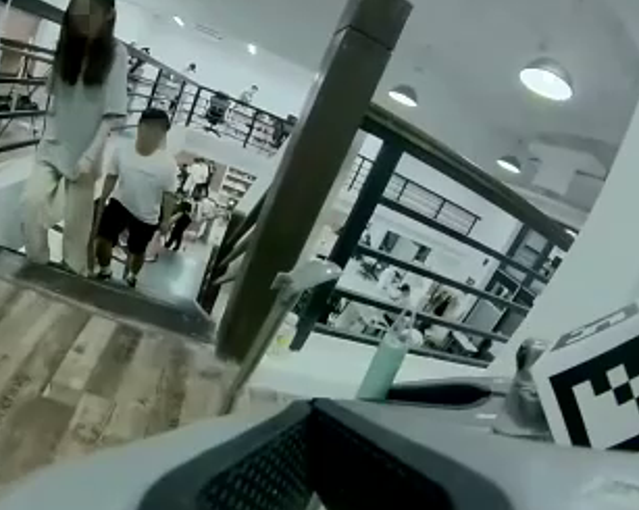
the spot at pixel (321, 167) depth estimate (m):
0.9
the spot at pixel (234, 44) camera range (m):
5.5
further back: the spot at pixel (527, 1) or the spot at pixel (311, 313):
spot at pixel (527, 1)
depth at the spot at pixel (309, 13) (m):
4.9
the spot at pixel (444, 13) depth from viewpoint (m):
3.6
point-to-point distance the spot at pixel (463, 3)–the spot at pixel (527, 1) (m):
0.9
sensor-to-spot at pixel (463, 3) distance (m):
3.2
